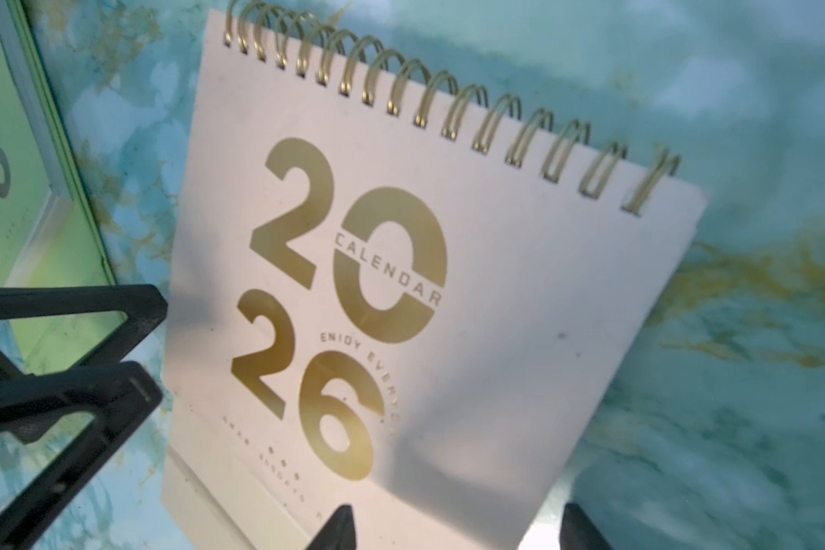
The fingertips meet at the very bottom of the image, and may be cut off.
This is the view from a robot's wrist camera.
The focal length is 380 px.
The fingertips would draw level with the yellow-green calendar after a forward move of fourteen centimetres.
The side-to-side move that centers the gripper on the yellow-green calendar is twenty-three centimetres to the left.
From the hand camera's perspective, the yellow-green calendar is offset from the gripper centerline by three centimetres up.
